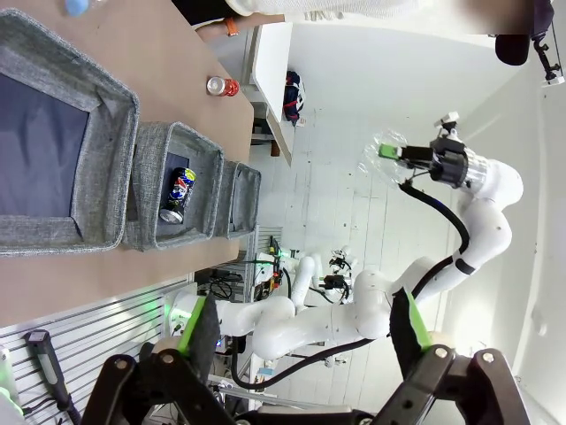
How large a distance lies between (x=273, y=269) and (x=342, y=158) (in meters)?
1.919

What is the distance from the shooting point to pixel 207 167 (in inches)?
30.07

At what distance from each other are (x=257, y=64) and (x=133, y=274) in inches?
39.52

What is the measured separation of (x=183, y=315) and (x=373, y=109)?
10.076 ft

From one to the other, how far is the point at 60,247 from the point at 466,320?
320.8 centimetres

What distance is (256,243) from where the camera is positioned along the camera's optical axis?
6.771ft

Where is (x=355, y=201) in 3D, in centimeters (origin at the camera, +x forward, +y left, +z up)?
(356.3, -77.7, 17.8)

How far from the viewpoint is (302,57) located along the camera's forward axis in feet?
8.156

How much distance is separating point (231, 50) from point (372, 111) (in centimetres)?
190.4

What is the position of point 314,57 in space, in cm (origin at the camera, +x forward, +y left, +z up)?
(245.8, -22.8, 133.1)

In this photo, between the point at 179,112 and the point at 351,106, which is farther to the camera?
the point at 351,106

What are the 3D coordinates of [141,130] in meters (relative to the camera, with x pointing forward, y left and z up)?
(0.490, 0.244, 0.146)

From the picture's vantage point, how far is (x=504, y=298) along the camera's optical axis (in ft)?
6.645

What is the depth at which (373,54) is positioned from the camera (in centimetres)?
222.6

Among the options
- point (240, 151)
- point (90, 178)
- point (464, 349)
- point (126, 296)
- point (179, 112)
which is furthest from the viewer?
point (464, 349)

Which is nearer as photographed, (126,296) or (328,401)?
(126,296)

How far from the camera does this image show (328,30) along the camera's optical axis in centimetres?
203.7

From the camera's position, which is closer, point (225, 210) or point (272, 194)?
point (225, 210)

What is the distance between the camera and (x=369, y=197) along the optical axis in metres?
3.542

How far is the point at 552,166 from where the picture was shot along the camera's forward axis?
153.2 cm

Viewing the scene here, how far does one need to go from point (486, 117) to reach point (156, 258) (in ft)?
9.802

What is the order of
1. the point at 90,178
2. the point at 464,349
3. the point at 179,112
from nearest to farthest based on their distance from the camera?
the point at 90,178 < the point at 179,112 < the point at 464,349

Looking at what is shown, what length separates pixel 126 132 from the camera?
41.2cm
